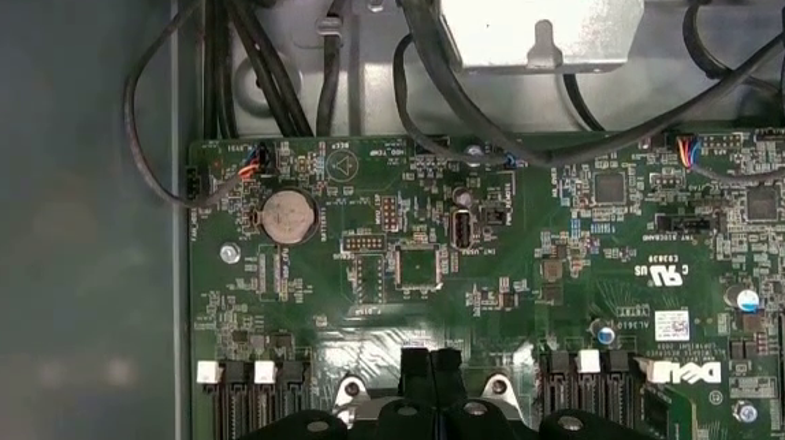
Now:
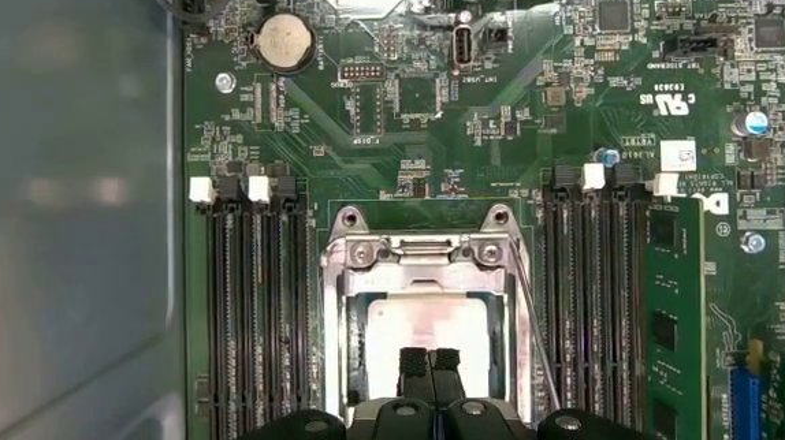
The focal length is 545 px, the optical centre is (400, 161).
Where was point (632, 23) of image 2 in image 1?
[628, 196]
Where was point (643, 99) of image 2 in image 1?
[638, 270]
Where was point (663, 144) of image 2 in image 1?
[658, 314]
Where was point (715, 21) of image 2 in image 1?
[708, 193]
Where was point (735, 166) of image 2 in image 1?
[727, 335]
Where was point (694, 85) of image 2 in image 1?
[687, 257]
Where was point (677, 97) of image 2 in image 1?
[671, 268]
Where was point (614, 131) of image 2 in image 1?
[610, 302]
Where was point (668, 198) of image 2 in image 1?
[661, 387]
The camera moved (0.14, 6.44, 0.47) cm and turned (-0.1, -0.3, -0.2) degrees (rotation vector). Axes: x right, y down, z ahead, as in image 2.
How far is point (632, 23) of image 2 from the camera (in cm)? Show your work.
Same point in image 1: (628, 196)
Lens distortion: small
Without the rotation = (628, 196) rotated by (0.1, 0.3, 0.2) degrees = (631, 196)
Shift in y = 196 − 23 = 173 px
Pixels from centre = 196 − 161 = 35 px
Depth = (focal length × move down − pixels from centre × move ahead) ÷ shift = (545 × 6.44 − 35 × 0.47) ÷ 173 = (3509.8 − 16.45) ÷ 173 = 3493.35 ÷ 173 = 20.2 cm
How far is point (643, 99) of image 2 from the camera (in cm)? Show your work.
Same point in image 1: (638, 270)
Lens distortion: small
Without the rotation = (638, 270) rotated by (0.1, 0.3, 0.2) degrees = (641, 270)
Shift in y = 270 − 99 = 171 px
Pixels from centre = 270 − 161 = 109 px
Depth = (focal length × move down − pixels from centre × move ahead) ÷ shift = (545 × 6.44 − 109 × 0.47) ÷ 171 = (3509.8 − 51.23) ÷ 171 = 3458.57 ÷ 171 = 20.2 cm
